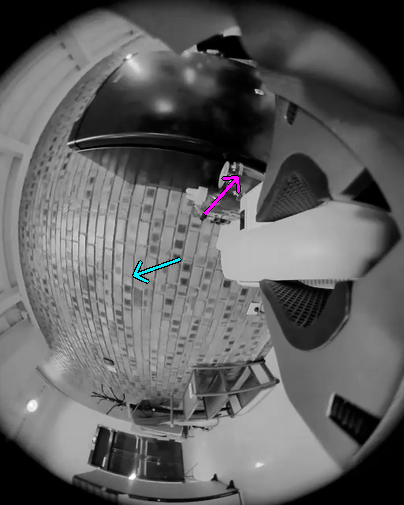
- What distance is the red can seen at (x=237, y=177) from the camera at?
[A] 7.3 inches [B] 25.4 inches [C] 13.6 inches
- A
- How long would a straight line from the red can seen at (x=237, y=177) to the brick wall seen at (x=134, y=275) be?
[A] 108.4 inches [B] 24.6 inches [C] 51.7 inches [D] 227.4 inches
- B
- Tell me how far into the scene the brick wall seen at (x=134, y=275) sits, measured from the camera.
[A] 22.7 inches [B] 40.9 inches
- A
